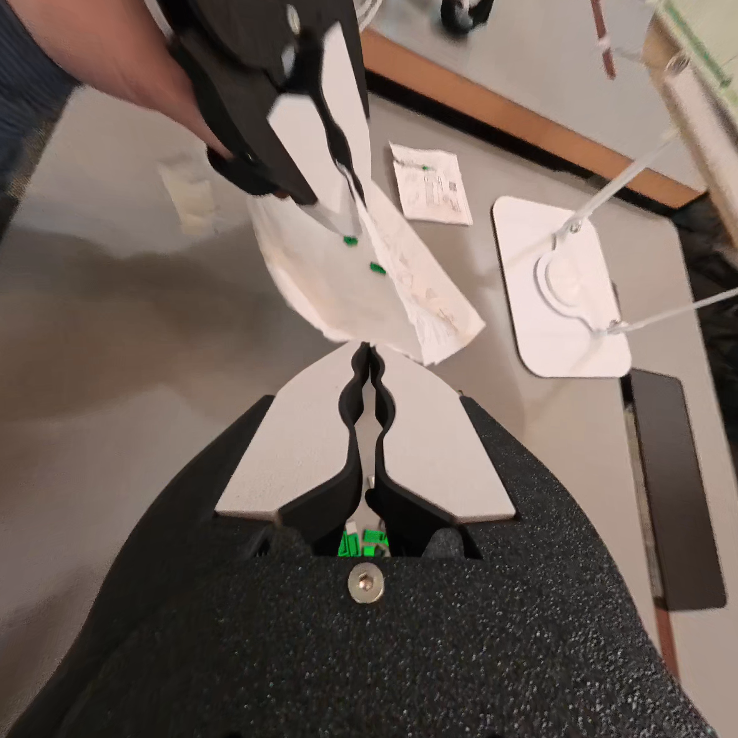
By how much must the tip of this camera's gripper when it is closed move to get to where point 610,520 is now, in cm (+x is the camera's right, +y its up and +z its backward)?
(24.3, -16.3, -17.0)

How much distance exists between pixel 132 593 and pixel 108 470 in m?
0.198

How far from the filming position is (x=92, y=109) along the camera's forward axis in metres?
0.252

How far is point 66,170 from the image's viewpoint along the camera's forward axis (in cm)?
23.5

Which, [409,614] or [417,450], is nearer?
[409,614]

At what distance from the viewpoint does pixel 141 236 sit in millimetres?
241

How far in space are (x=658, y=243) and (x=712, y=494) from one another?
35.2 cm

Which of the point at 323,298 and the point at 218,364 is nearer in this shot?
the point at 323,298

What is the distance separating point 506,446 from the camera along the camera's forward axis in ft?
0.257

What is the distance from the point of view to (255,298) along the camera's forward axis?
0.257 metres

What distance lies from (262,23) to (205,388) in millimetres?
199

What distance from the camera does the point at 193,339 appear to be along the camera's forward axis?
0.234 m

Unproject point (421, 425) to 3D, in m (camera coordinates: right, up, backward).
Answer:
(0.014, -0.015, -0.084)

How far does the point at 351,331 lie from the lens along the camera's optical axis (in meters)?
0.182

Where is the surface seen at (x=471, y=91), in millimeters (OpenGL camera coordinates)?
(116, 314, -350)

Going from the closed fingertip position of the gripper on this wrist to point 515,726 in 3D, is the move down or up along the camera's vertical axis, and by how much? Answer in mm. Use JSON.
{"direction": "down", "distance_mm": 52}

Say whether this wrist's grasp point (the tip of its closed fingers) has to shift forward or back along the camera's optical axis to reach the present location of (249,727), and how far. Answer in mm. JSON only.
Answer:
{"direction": "back", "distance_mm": 107}

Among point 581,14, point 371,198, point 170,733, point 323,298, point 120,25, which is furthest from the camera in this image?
point 581,14

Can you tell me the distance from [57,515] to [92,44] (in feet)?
0.772

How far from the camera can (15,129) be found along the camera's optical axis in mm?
142

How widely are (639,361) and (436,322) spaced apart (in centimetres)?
33.4

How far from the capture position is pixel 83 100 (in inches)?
9.93

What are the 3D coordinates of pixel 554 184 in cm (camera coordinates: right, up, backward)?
(25.3, 25.1, -42.2)

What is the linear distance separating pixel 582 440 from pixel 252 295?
1.172ft

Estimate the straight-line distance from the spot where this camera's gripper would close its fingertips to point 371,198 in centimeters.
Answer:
23.3

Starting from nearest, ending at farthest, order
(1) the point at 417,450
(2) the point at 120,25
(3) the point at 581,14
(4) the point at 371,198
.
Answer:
1. (1) the point at 417,450
2. (2) the point at 120,25
3. (4) the point at 371,198
4. (3) the point at 581,14

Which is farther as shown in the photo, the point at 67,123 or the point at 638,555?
the point at 638,555
